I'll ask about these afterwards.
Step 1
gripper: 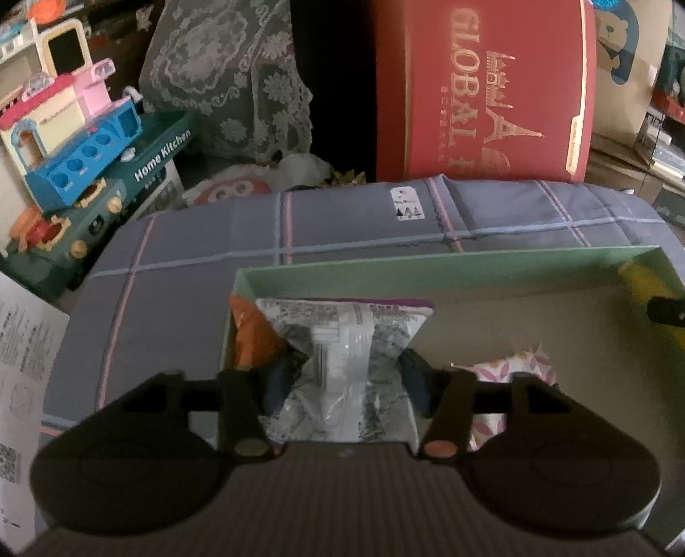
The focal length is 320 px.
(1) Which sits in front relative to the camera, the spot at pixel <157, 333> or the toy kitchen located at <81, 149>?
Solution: spot at pixel <157, 333>
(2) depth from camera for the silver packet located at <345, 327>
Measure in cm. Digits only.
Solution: 12.6
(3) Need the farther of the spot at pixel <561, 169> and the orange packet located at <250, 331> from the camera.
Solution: spot at pixel <561, 169>
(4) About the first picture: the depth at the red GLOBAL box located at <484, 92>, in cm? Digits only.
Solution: 34.8
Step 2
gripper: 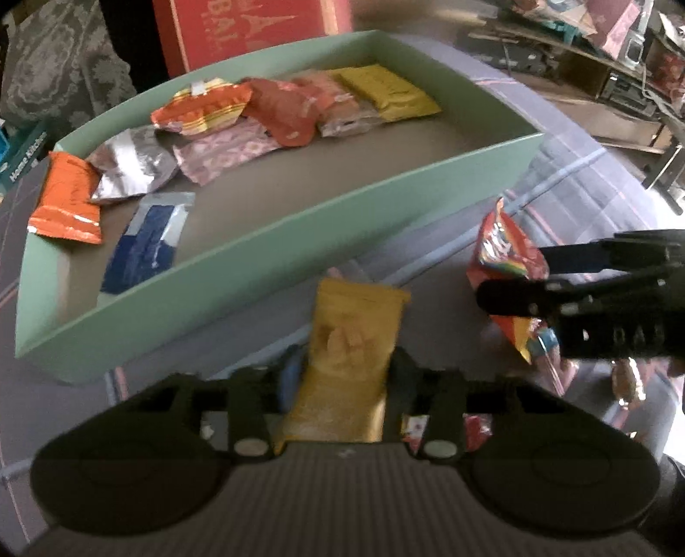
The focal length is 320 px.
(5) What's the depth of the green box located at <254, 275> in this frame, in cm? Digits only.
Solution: 16.5
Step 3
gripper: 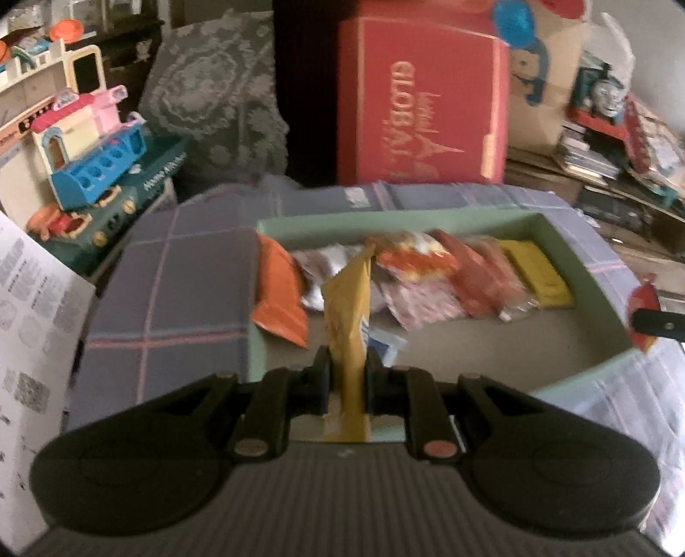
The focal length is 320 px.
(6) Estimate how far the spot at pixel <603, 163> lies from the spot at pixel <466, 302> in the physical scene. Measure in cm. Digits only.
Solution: 70.7
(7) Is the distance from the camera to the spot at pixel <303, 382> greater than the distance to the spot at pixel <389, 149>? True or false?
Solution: false
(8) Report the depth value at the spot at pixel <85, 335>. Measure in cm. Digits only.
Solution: 38.6
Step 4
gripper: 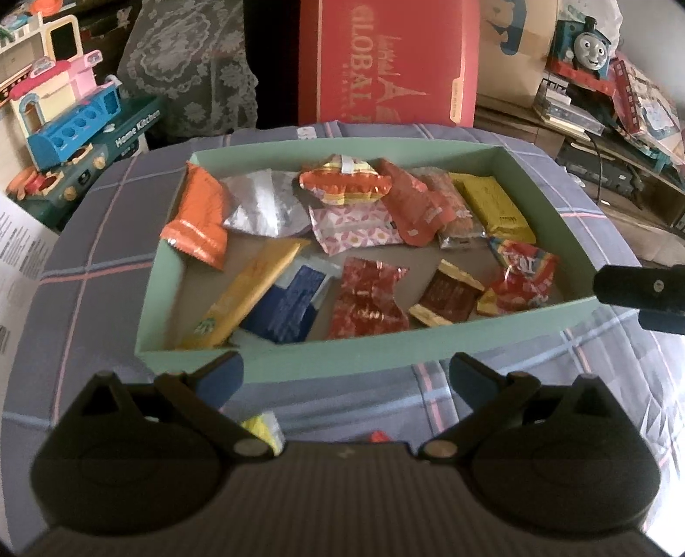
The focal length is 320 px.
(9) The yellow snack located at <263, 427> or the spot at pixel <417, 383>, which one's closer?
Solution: yellow snack located at <263, 427>
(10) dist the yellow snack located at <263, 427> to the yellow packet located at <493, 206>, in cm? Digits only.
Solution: 31.9
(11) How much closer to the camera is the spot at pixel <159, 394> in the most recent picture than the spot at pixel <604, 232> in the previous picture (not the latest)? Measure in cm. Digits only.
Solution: 70.2
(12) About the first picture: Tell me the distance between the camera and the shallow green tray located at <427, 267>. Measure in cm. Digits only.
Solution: 20.2
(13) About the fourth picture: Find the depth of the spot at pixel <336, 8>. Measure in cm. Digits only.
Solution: 42.9
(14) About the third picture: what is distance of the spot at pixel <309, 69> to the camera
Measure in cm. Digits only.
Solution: 65.8
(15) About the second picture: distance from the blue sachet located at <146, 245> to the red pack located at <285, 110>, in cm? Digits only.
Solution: 16.8
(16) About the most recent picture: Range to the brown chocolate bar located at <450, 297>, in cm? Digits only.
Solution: 27.0
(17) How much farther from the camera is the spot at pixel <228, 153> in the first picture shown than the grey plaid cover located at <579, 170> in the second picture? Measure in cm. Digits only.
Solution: 53.1
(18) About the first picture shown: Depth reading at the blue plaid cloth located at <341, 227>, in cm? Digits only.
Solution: 30.0
